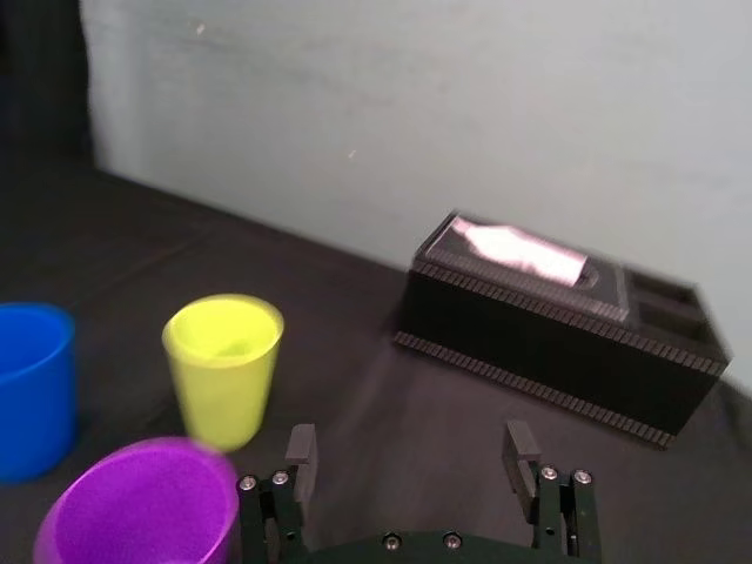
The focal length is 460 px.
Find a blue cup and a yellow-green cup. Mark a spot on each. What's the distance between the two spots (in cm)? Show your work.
Blue cup: at (28, 389), depth ≈ 22.5 cm
Yellow-green cup: at (222, 363), depth ≈ 24.6 cm
Offset in the image plane ≈ 8.9 cm
Depth offset = 24.6 - 22.5 = 2.1 cm
Distance = sqrt(offset in the image plane^2 + depth offset^2) = sqrt(8.9^2 + 2.1^2) = 9.1 cm
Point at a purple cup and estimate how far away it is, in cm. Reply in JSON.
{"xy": [134, 504], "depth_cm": 20.1}
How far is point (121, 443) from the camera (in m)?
0.289
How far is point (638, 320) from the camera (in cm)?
35.1
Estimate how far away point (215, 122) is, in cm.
87.5
